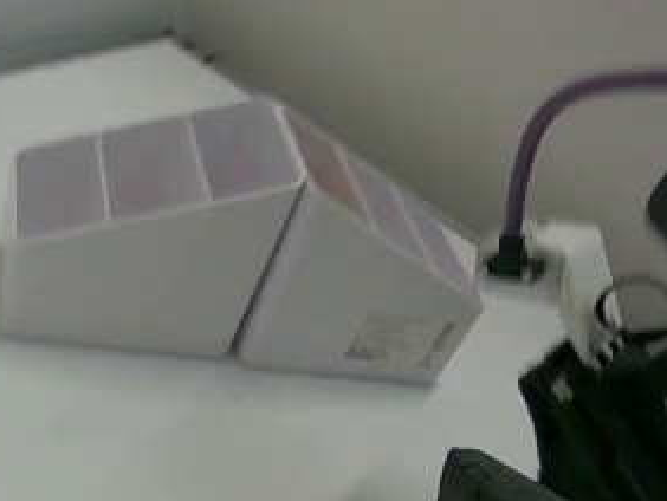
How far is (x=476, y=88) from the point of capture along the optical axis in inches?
33.78

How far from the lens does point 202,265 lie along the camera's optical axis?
0.513 m

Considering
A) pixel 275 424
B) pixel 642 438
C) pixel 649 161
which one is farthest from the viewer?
pixel 649 161

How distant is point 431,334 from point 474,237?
26.6 centimetres

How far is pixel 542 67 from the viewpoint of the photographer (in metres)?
0.822

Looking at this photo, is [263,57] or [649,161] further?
[263,57]

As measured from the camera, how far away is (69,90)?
76.4cm

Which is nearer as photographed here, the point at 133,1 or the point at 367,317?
the point at 367,317

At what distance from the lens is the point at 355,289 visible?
54.8cm

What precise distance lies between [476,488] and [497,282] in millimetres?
280

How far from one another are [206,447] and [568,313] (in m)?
0.209

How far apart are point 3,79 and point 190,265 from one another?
330 millimetres

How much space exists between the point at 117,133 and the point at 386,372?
0.743 feet

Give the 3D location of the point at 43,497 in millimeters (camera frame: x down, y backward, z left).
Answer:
(121, -433, 142)

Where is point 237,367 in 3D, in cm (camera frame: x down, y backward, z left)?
(7.2, -56.6, 5.9)

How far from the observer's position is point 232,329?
0.552m

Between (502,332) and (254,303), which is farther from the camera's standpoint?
(502,332)

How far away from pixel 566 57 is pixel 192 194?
423 millimetres

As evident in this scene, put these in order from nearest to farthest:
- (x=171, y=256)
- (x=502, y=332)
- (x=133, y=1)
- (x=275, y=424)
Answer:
(x=171, y=256), (x=275, y=424), (x=502, y=332), (x=133, y=1)

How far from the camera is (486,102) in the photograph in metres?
0.856

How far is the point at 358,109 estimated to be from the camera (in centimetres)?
92.5

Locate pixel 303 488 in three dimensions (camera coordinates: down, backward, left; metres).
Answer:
(0.132, -0.507, 0.016)

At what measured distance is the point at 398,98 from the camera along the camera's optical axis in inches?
35.41
